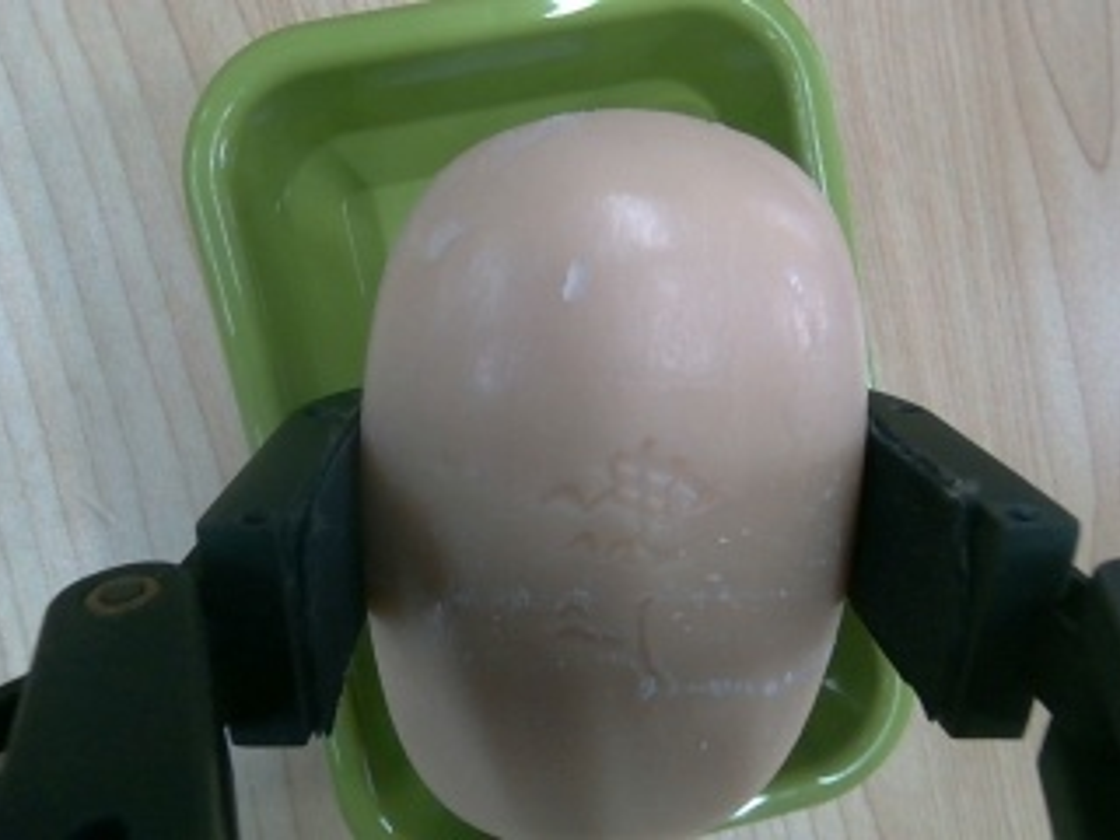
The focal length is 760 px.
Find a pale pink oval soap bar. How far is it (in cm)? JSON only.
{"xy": [607, 467], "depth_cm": 7.5}
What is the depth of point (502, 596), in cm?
8.0
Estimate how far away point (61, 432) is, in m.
0.14
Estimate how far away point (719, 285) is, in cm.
7.4
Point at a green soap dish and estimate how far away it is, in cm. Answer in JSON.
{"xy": [355, 96], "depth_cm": 11.1}
